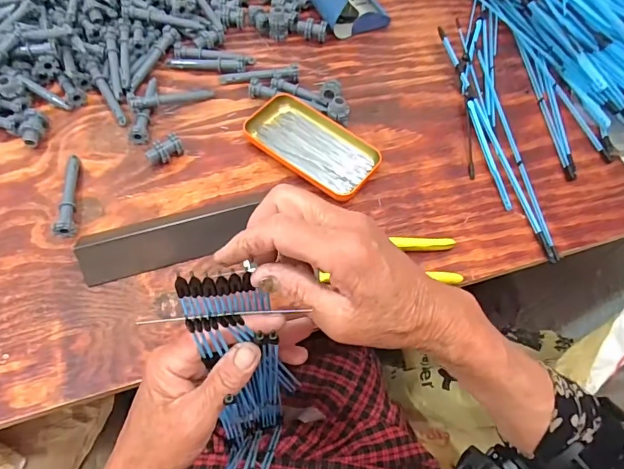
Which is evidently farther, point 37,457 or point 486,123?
point 37,457

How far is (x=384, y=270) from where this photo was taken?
0.25 m

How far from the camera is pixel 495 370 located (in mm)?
267

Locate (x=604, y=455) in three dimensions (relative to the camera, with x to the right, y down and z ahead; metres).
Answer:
(0.181, 0.137, 0.275)

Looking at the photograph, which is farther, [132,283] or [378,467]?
[378,467]

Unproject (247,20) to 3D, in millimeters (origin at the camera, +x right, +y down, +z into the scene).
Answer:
(-88, -291, 606)

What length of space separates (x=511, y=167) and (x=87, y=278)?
0.45 meters

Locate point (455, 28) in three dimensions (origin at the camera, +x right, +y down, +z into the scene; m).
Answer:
(0.195, -0.281, 0.604)

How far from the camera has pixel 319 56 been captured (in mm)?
580

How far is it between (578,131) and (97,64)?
0.58 meters

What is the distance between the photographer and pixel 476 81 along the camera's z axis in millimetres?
560

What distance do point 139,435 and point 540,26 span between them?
2.149 feet

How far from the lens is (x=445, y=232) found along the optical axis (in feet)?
1.50

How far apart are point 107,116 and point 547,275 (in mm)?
964

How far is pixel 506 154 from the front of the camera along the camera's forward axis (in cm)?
50.3

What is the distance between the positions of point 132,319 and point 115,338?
0.02 meters

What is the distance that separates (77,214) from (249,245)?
270 mm

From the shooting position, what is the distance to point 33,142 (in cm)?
47.1

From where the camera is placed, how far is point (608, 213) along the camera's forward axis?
19.05 inches

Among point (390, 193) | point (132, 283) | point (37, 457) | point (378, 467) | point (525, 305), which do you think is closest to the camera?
point (132, 283)

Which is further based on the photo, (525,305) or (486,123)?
(525,305)

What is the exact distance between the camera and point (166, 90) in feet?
1.75

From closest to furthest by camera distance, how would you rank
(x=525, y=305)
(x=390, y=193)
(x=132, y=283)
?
(x=132, y=283)
(x=390, y=193)
(x=525, y=305)
